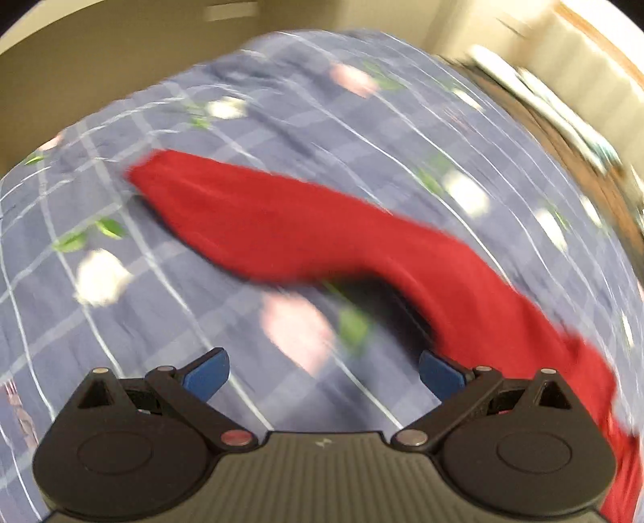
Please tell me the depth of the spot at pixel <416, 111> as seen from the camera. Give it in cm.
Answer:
35.8 centimeters
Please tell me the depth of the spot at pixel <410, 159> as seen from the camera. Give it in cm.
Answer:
32.2 centimeters
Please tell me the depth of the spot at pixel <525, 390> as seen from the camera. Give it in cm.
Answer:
7.5 centimeters
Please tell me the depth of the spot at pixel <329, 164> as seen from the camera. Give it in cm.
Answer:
29.5 centimeters
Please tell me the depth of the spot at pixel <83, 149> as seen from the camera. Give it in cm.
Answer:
23.0 centimeters
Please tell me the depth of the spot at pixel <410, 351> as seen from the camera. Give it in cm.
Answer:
22.3 centimeters
